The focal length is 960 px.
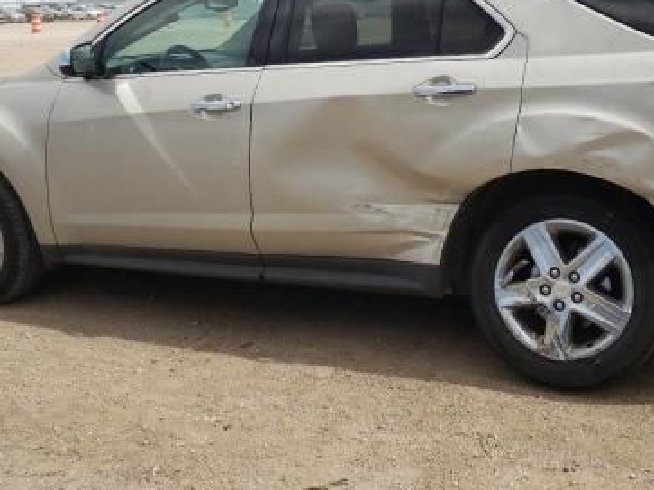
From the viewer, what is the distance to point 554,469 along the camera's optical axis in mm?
3195

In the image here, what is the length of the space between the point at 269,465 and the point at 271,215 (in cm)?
122

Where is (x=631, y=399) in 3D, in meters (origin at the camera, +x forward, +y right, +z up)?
(3.68, 1.17, -0.59)

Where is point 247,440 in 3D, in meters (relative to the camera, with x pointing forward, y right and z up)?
(3.52, -0.28, -0.69)

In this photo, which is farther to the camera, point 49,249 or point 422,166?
point 49,249

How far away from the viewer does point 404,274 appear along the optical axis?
398 centimetres

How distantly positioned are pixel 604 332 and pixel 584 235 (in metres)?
0.38

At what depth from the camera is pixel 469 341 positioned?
14.3 ft

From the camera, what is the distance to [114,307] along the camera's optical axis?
16.5ft

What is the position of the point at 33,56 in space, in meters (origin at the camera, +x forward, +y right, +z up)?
(25.42, -7.66, 4.93)

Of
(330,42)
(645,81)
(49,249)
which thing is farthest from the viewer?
(49,249)

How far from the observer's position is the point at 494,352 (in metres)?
4.03

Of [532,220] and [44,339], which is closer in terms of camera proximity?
[532,220]

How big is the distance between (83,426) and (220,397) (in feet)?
1.72

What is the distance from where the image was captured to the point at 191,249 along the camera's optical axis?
4.47 m

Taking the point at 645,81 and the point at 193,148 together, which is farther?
the point at 193,148

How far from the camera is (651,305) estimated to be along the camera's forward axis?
3.51 m

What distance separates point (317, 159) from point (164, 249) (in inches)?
37.6

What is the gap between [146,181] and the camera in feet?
14.6

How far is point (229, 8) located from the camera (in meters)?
4.42

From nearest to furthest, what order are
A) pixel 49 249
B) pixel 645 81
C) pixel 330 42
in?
pixel 645 81, pixel 330 42, pixel 49 249

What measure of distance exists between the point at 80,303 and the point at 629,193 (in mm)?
2903

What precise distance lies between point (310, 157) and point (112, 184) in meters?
1.06
